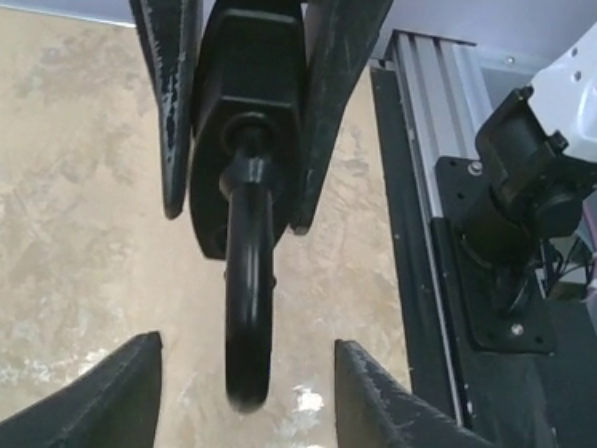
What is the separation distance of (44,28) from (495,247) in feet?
1.54

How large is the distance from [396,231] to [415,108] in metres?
0.17

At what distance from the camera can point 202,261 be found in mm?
481

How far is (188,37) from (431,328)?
386 millimetres

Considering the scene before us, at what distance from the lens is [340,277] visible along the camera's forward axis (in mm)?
501

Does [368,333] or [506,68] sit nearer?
[368,333]

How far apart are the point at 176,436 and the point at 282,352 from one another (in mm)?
96

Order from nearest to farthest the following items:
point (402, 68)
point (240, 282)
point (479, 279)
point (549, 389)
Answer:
point (240, 282), point (549, 389), point (479, 279), point (402, 68)

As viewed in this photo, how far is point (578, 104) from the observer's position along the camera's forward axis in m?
0.40

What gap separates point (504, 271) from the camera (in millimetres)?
514

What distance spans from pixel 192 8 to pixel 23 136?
0.42 meters

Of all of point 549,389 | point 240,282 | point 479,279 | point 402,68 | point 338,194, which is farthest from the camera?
point 402,68

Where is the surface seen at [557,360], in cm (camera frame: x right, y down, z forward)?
(20.2, 10.7, 48.6)

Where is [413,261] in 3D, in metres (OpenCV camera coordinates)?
(0.097, 0.032, 0.528)

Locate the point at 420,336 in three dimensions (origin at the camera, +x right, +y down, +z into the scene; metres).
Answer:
(0.094, 0.088, 0.483)

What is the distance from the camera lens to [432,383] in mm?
461

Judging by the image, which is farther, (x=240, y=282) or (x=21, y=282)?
(x=21, y=282)

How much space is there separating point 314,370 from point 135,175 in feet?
0.72

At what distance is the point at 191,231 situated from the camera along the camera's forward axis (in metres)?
0.50

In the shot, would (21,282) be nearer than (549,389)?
Yes

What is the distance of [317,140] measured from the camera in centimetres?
16.3

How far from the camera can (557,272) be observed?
524mm

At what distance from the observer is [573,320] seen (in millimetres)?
515
